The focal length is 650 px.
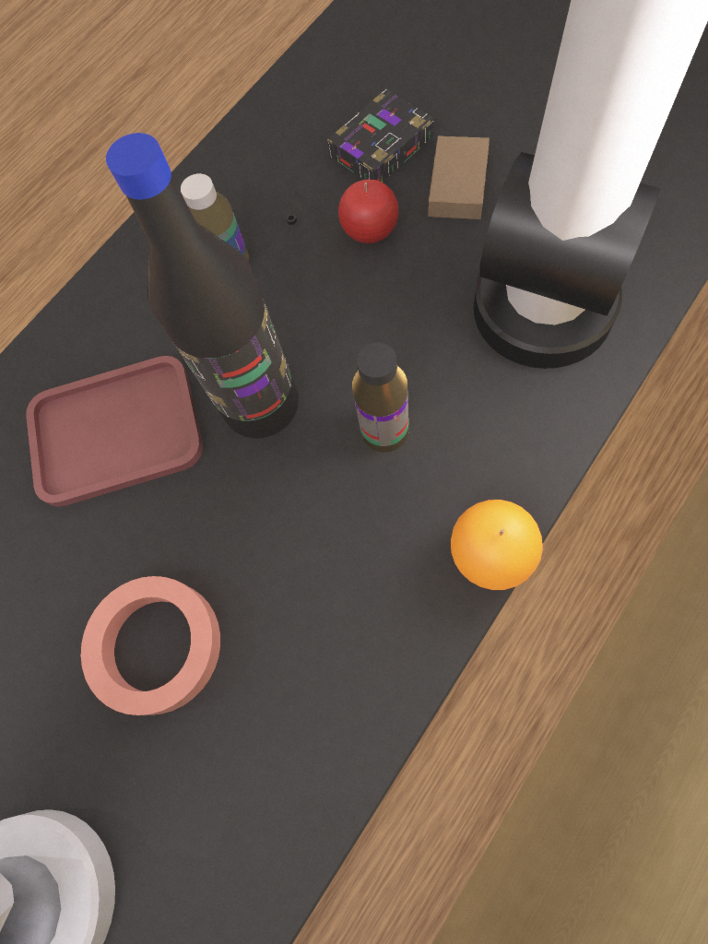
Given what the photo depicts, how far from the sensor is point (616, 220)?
1.574ft

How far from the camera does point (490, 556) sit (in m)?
0.494

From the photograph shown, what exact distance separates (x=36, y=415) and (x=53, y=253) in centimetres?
124.5

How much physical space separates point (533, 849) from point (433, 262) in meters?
0.762

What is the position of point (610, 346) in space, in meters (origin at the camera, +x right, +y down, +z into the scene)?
(0.244, -0.120, 0.616)

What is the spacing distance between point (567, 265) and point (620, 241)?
40 millimetres

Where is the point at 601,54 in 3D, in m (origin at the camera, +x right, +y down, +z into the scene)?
(0.143, -0.241, 0.374)

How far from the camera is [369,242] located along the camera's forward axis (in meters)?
0.668

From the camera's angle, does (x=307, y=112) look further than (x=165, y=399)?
Yes

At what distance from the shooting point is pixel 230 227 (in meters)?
0.630

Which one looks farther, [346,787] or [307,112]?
[307,112]

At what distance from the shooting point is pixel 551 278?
1.691ft

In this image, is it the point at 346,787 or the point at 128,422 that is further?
the point at 128,422

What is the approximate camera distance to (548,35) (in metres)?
0.763

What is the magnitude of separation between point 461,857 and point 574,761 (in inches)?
13.70

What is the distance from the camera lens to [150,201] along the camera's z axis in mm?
363

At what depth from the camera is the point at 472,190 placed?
666mm
